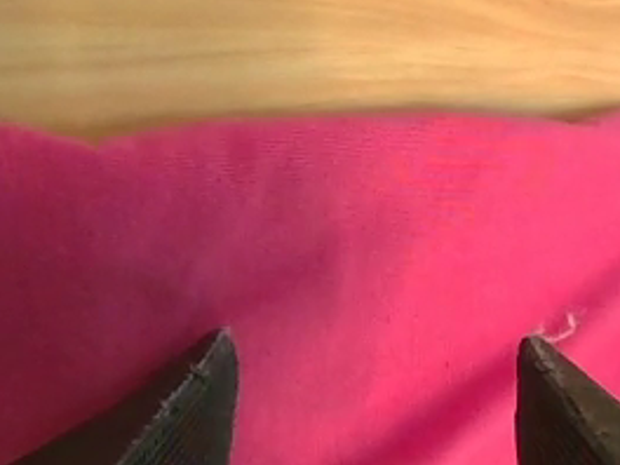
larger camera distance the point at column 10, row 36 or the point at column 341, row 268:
The point at column 341, row 268
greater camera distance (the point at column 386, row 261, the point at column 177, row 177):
The point at column 386, row 261
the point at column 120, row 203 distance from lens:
132 mm
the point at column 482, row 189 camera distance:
194 mm
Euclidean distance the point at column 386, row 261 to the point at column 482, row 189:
33 mm
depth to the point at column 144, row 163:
133 mm
